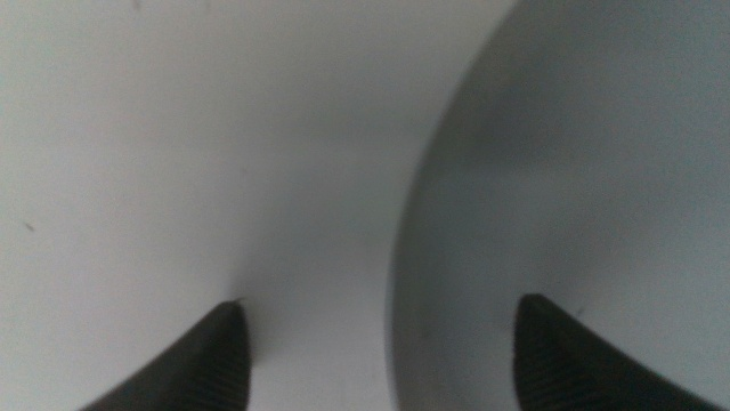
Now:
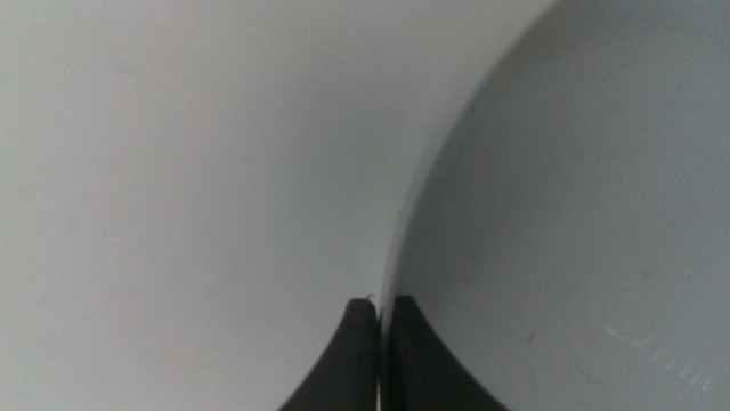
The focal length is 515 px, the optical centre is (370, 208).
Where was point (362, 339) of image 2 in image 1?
on the gripper
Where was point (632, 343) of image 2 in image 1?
out of view
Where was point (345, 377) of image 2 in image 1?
on the gripper
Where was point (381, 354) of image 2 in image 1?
on the gripper
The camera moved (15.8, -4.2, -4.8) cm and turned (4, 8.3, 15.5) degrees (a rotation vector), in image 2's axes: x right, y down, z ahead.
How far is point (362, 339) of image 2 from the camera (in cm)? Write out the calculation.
Match in image 1: it moves with the camera, so can't triangulate
Estimated depth ≈ 9.5 cm
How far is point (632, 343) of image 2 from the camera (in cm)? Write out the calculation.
Match in image 1: out of view, so can't triangulate
Estimated depth ≈ 16.5 cm
